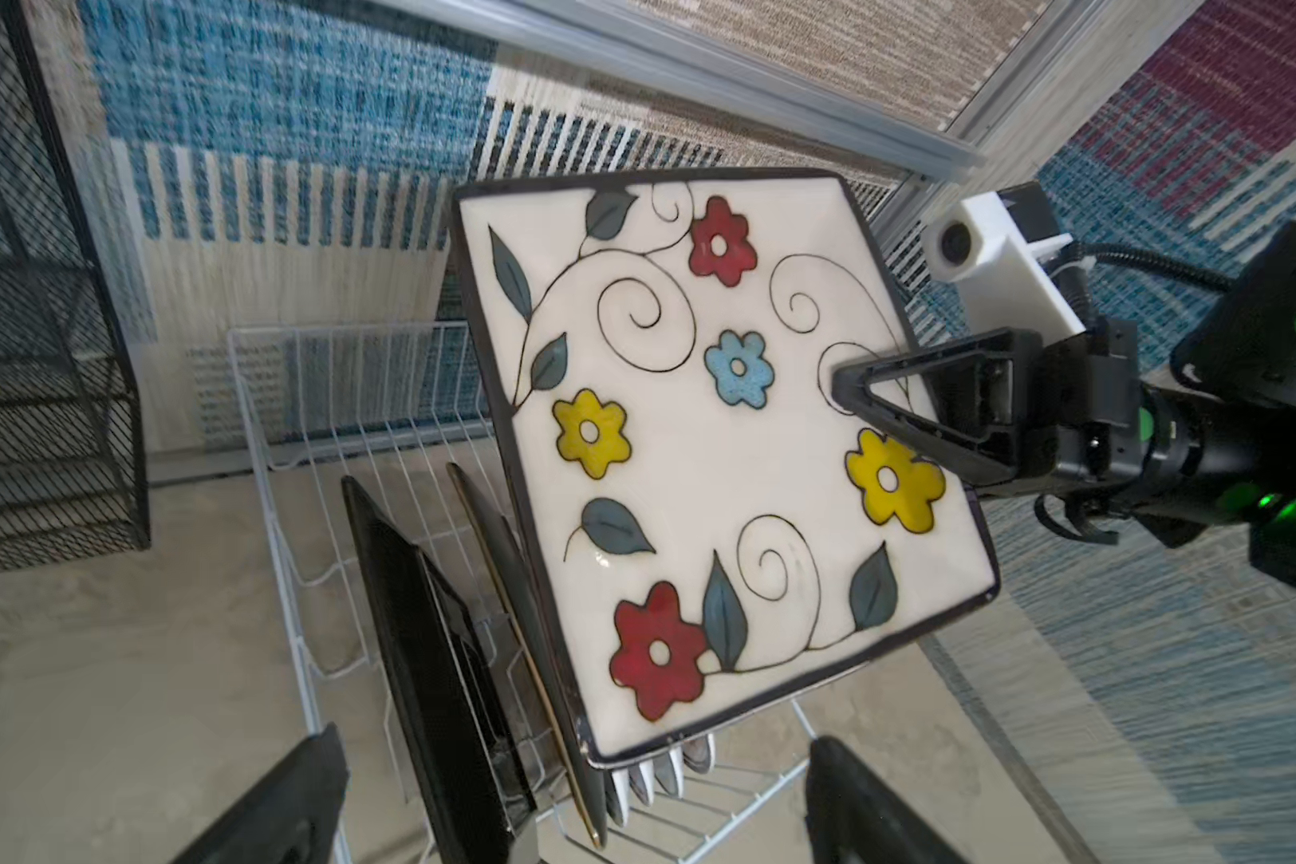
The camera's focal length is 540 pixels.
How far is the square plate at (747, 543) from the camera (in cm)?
21.5
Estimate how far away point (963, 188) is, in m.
0.625
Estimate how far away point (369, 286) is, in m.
0.450
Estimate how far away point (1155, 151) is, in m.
0.500
